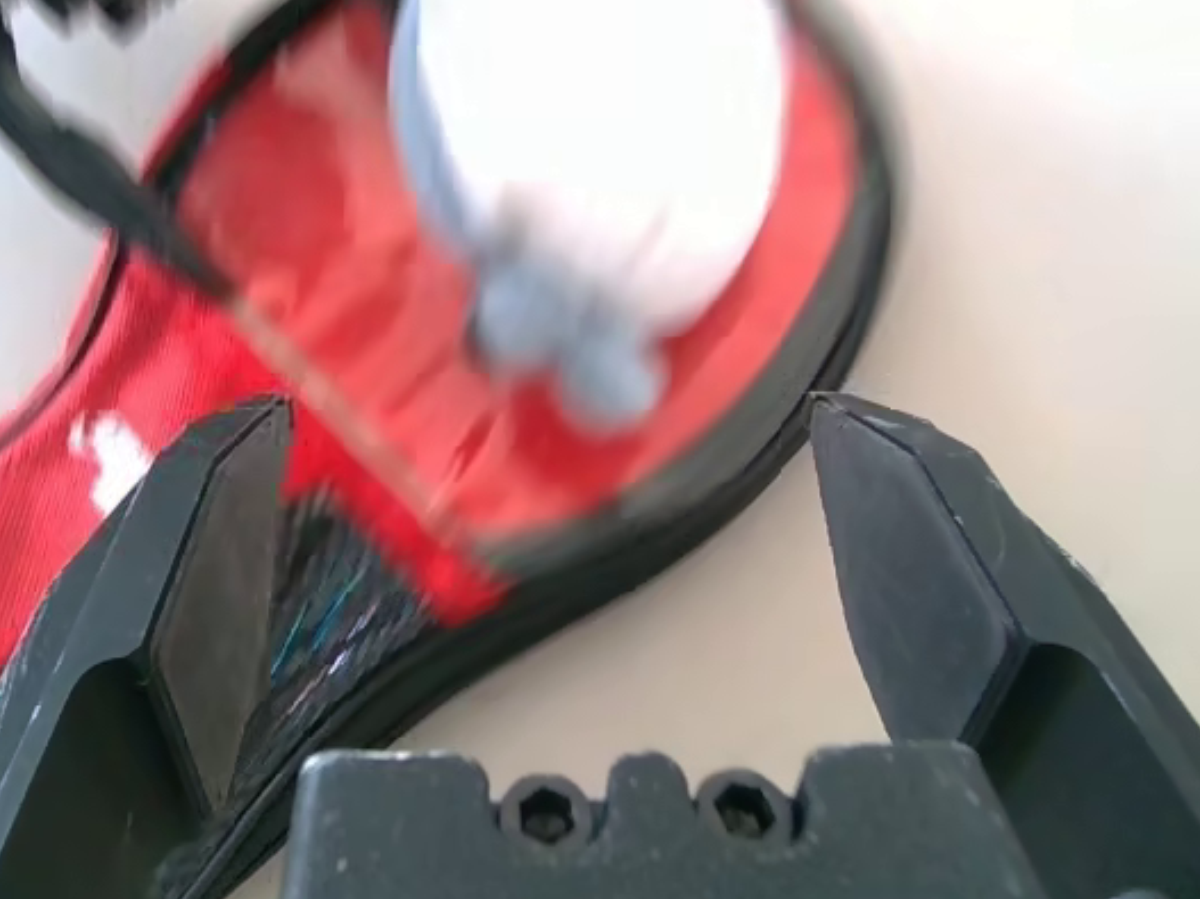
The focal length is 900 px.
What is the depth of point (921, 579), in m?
0.088
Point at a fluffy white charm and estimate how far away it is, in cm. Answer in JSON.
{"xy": [588, 83], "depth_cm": 15.9}
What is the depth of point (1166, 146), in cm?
20.6
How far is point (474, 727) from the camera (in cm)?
18.8
